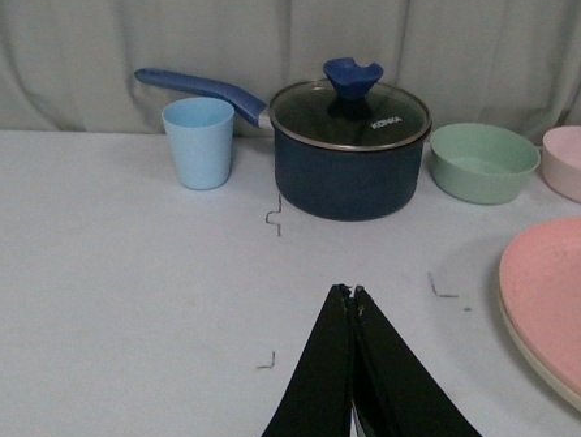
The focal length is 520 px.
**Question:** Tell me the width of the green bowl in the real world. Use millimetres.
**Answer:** 116

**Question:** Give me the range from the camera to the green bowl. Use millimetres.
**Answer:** 533

